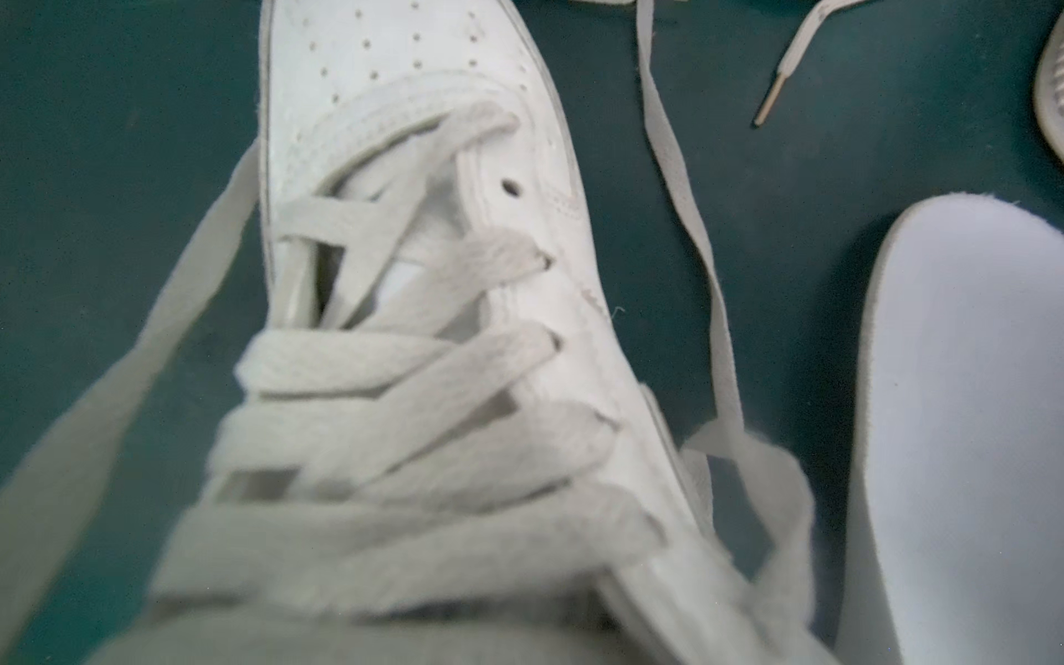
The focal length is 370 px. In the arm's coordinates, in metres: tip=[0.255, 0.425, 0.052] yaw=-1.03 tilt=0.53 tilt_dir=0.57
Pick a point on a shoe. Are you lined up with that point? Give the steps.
Shoe: pixel (955, 527)
Spot straight below the gripper: (556, 485)
Gap right in the picture ~ 0.124 m
Gap up in the picture ~ -0.006 m
Picture right, in the arm's axes = (cos(yaw), sin(yaw)) = (cos(-1.03), sin(-1.03)) = (0.515, -0.857)
Picture up, in the arm's axes = (-sin(yaw), cos(yaw)) = (0.857, 0.515)
Move = gap right * picture right + gap up * picture up = 0.124 * (0.515, -0.857) + (-0.006) * (0.857, 0.515) = (0.059, -0.109) m
Target = tip + move = (0.255, 0.425) + (0.059, -0.109) = (0.314, 0.316) m
Length of the move = sqrt(0.059**2 + (-0.109)**2) = 0.124 m
Lined up (within 0.02 m)? 0.124 >= 0.02, so no
